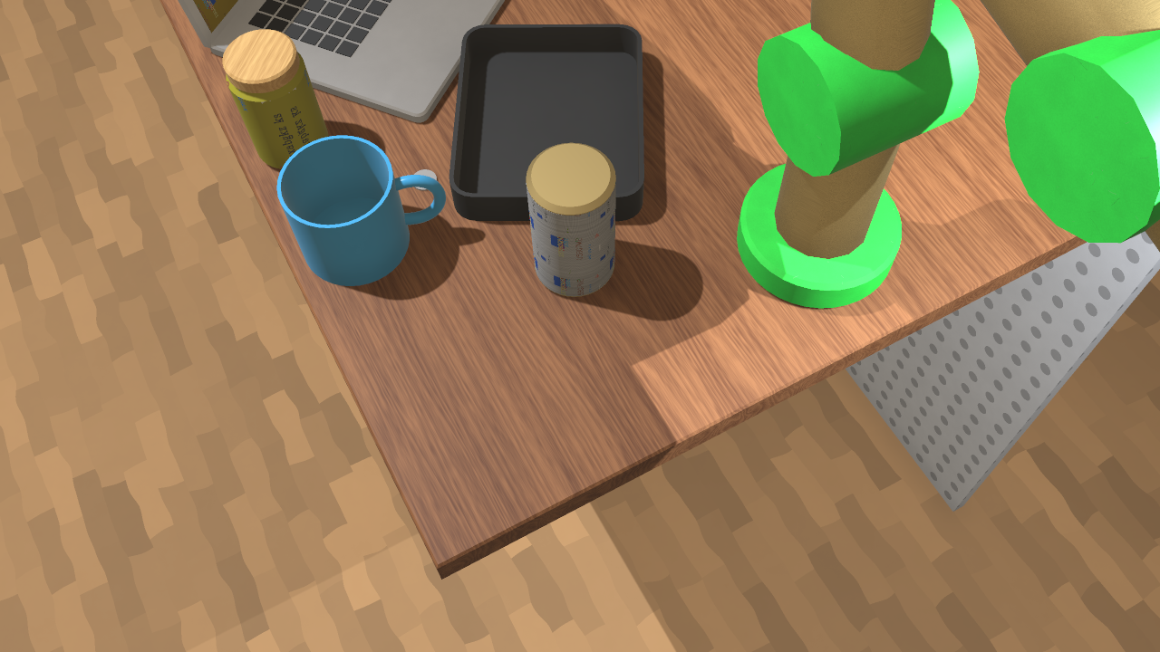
From the tray @ (x=543, y=109) to pixel (x=978, y=159) it is 39 centimeters.
Seen from the camera, pixel (x=517, y=91) lies at a depth of 98 centimeters.
From the can @ (x=572, y=218) to pixel (x=20, y=158) it is 170 centimeters.
From pixel (x=345, y=205) to the jar @ (x=273, y=94) it is 11 centimeters.
The mug @ (x=343, y=196) lies at roughly 92 centimeters from the camera.
